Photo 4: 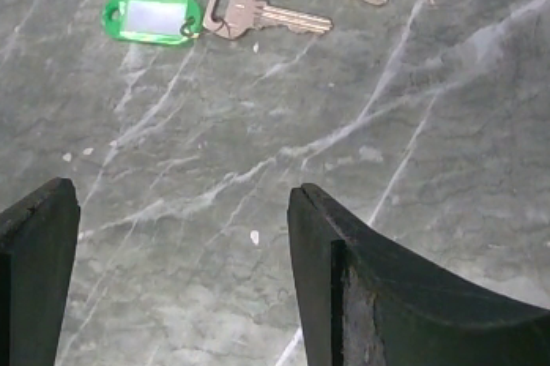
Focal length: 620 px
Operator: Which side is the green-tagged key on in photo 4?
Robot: left
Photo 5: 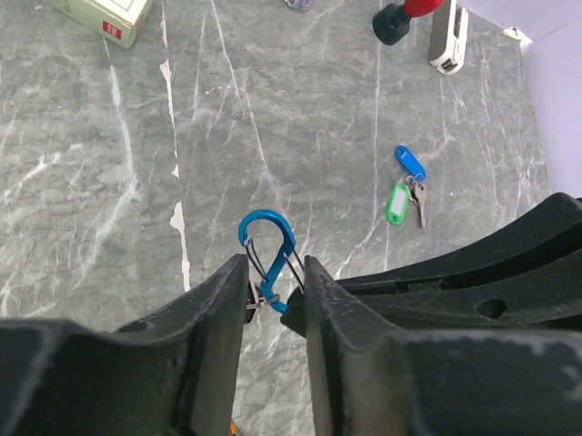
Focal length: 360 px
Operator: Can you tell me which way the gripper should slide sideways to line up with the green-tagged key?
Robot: right
